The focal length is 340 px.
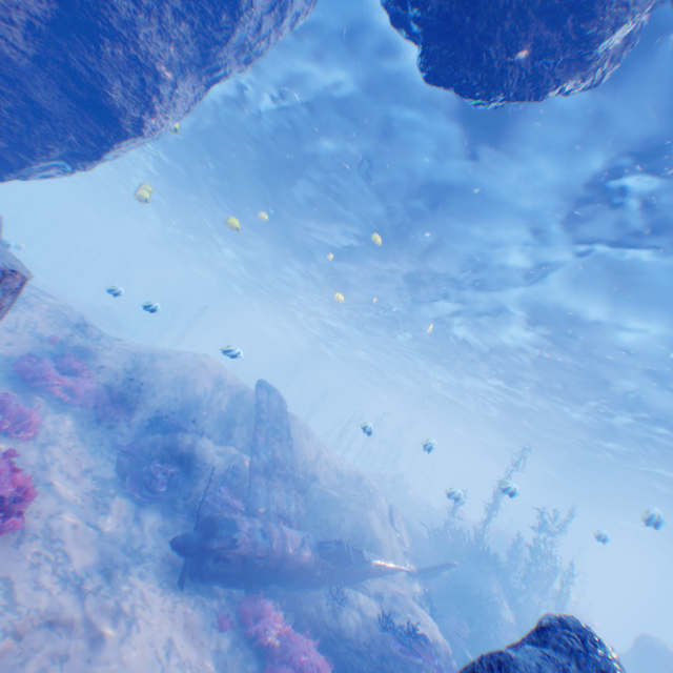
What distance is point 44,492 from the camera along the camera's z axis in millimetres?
7027

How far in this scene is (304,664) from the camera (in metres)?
6.79

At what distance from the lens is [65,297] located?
32.5 metres

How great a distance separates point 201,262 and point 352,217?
119ft

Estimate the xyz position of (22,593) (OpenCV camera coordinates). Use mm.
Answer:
(-4526, 3707, 4852)

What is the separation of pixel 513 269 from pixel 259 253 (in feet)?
71.0

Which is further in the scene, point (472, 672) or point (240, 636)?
point (240, 636)

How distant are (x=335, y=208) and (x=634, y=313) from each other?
1280 cm

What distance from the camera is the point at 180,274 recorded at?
70.4m

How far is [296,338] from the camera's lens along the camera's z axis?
5719 cm

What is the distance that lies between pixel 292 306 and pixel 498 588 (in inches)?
1199

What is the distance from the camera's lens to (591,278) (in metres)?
11.5

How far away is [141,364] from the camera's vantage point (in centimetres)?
1370

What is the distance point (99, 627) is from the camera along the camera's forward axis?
17.3 feet

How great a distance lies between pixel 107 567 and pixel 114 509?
6.38 feet

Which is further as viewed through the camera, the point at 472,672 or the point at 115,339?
the point at 115,339

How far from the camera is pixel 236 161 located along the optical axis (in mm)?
18062

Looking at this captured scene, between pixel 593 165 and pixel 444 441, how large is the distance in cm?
6238

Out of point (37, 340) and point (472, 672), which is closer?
point (472, 672)

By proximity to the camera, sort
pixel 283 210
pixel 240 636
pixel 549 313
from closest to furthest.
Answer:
pixel 240 636
pixel 549 313
pixel 283 210

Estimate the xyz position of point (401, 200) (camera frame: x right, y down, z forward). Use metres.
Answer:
(2.59, -5.46, 13.50)

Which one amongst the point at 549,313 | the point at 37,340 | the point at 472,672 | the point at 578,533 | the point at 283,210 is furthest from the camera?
the point at 578,533

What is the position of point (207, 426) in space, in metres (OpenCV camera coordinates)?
(-5.21, 3.63, 13.60)
